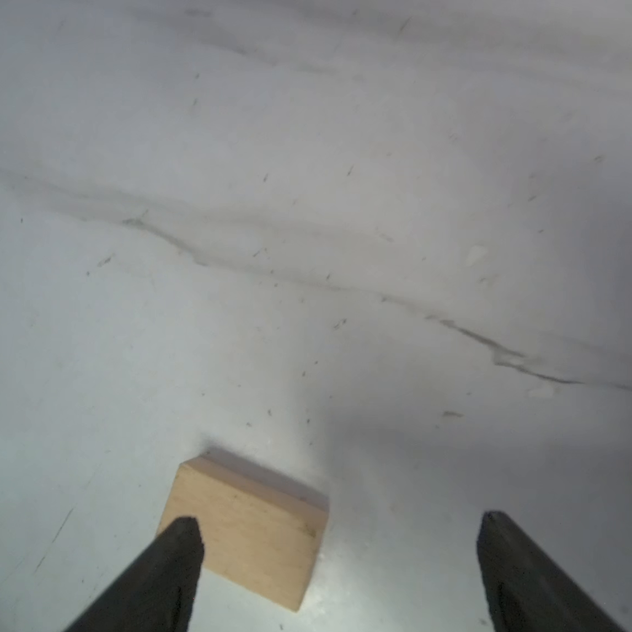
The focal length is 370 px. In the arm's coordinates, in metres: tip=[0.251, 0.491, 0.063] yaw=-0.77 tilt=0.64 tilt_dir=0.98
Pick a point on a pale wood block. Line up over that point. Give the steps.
Pale wood block: at (260, 527)
Spot straight below the gripper: (356, 487)
Gap right in the image ≈ -0.033 m
Gap up in the image ≈ -0.012 m
Image right, in the arm's axes = (cos(yaw), sin(yaw)) = (cos(-0.77), sin(-0.77)) = (0.718, -0.696)
Image up, in the arm's axes = (-sin(yaw), cos(yaw)) = (0.696, 0.718)
Move = gap right × image right + gap up × image up = -0.033 × (0.718, -0.696) + (-0.012) × (0.696, 0.718) = (-0.032, 0.014) m
Target = tip + move = (0.251, 0.491) + (-0.032, 0.014) = (0.219, 0.505) m
Distance to move = √((-0.032)² + 0.014²) = 0.035 m
Lined up already (within 0.02 m)? 0.035 ≥ 0.02, so no
